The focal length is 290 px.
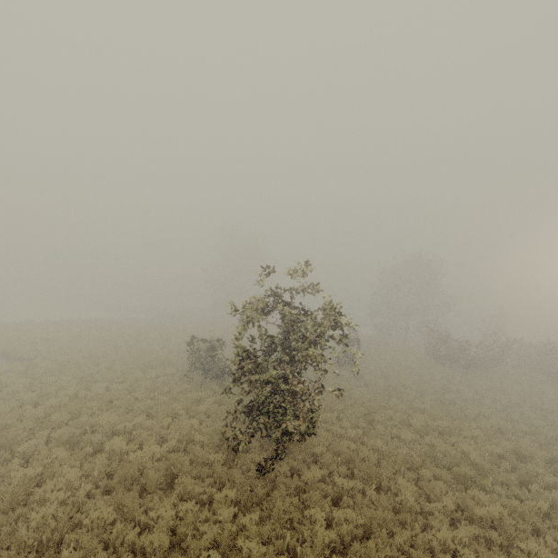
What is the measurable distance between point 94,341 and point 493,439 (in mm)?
27814

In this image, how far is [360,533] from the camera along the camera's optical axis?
7172 millimetres

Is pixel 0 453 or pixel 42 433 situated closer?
pixel 0 453

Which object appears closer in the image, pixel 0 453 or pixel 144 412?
pixel 0 453

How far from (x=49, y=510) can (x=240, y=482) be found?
4.53 meters

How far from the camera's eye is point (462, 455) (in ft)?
36.1

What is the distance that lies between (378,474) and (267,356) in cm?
557

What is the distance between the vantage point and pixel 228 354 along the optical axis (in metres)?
24.7

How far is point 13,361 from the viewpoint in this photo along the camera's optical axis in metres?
19.1

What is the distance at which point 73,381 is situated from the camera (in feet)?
49.1

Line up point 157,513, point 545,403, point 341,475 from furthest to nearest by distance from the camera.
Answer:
point 545,403
point 341,475
point 157,513

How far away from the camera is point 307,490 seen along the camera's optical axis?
29.4 feet

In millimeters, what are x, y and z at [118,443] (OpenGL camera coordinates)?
(-5275, -5434, -9519)

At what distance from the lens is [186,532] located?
6.85 metres

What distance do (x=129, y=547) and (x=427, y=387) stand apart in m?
19.6

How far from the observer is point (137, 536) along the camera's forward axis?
6.59 meters

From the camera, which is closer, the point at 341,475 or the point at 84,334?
the point at 341,475

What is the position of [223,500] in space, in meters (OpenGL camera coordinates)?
(-1.51, -6.01, -7.79)

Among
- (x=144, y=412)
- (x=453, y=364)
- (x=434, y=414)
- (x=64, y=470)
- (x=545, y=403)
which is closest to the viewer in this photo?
(x=64, y=470)

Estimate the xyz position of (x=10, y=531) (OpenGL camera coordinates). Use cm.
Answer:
(-553, -522, -595)

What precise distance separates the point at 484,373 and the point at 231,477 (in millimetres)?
28782

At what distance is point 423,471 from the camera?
10151 mm
